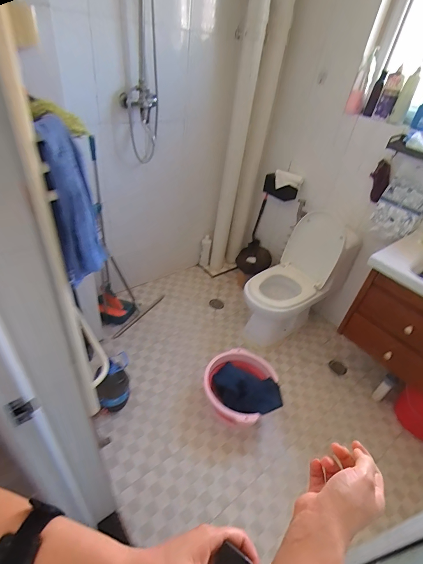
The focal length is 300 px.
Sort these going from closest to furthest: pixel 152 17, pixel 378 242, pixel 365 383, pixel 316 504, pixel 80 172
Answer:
pixel 316 504, pixel 80 172, pixel 152 17, pixel 378 242, pixel 365 383

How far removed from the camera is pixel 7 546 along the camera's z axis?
0.852ft

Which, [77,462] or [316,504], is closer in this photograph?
[316,504]

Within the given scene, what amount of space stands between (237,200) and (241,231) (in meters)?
0.251

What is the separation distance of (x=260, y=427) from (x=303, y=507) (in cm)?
127.1

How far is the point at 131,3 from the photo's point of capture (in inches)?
50.34

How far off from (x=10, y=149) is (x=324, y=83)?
173.3 centimetres

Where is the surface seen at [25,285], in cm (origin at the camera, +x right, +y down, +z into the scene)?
(-29.0, 0.6, 47.0)

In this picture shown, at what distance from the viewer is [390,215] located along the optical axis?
1.513 m

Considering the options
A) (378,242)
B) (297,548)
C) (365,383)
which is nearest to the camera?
(297,548)

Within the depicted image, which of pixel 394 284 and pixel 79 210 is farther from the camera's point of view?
pixel 394 284

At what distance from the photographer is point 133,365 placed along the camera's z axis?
1.661 metres

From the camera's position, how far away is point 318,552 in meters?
0.257

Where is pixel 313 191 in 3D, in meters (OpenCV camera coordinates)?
(0.614, -0.541, 1.843)

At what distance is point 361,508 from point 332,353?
1725 mm

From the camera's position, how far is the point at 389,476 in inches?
52.84

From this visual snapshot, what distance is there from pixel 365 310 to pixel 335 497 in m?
1.283

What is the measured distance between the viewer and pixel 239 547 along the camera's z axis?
0.952 ft

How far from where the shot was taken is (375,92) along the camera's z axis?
1.467 meters

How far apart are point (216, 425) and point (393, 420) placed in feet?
3.016

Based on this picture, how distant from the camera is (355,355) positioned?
1.917 meters

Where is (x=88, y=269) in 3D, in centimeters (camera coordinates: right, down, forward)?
(-32.8, -3.2, 80.6)

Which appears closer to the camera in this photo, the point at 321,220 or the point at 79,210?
the point at 79,210
